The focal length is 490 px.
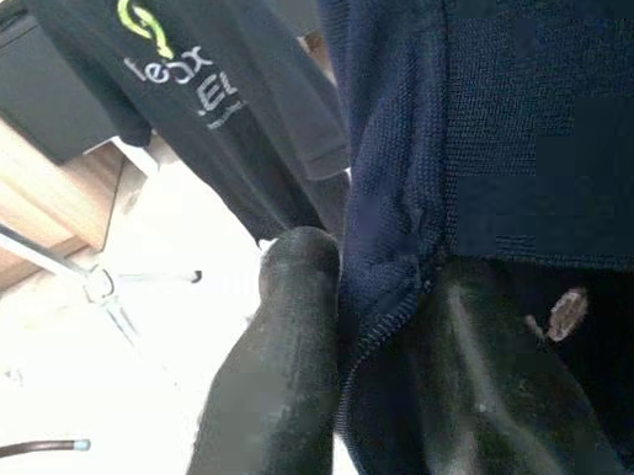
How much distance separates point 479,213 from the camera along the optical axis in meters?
0.07

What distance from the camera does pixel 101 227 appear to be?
1385mm

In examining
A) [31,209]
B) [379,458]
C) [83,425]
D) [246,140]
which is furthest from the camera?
[31,209]

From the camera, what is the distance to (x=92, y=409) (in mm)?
1045

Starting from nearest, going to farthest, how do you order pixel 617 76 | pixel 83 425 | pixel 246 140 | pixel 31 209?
pixel 617 76 → pixel 246 140 → pixel 83 425 → pixel 31 209

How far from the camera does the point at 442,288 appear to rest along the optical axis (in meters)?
0.07

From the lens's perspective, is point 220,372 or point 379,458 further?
point 379,458

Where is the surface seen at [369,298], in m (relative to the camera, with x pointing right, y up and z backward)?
(0.008, -0.009, -0.073)

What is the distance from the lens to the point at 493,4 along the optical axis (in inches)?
2.39

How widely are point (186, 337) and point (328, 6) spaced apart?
40.86 inches

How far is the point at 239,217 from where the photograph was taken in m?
0.88

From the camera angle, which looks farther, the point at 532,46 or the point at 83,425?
the point at 83,425

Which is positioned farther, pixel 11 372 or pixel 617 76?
pixel 11 372

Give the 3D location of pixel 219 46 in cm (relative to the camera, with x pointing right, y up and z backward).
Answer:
(-9.6, 19.0, -49.4)

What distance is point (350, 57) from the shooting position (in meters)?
0.07

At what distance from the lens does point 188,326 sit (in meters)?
1.06

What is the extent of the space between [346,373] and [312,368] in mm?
13

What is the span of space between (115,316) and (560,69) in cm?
85.1

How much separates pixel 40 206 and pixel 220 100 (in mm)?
898

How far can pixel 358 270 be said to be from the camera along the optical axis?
0.244 ft

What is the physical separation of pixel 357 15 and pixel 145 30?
1.759 feet

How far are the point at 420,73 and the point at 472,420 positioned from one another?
0.146 ft

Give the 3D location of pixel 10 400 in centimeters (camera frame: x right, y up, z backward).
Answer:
(-71.2, -38.0, -117.7)
